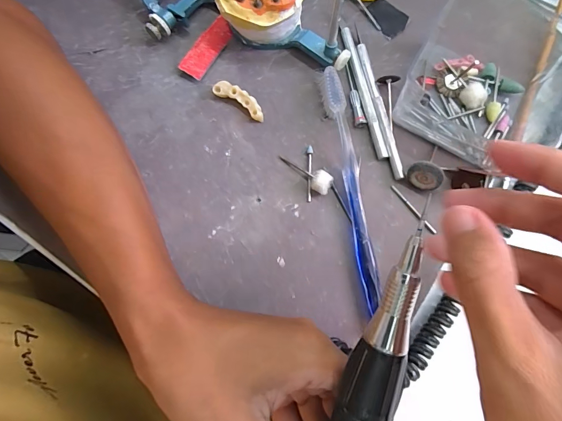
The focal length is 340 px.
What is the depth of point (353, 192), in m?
0.24
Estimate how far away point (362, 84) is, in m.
0.27
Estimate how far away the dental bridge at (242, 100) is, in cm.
26.7
